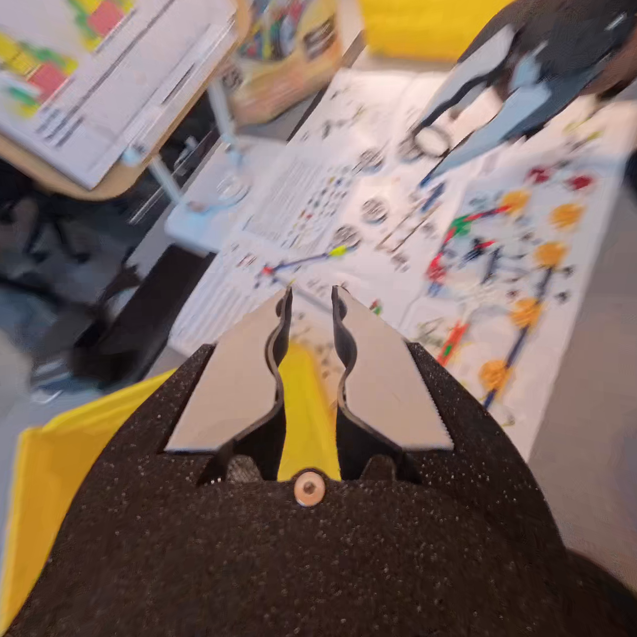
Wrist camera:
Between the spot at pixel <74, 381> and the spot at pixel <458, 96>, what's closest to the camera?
the spot at pixel <458, 96>
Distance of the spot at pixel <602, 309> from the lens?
26.4 cm
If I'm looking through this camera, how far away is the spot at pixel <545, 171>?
32.8 cm
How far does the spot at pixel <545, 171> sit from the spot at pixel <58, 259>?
229.2 cm
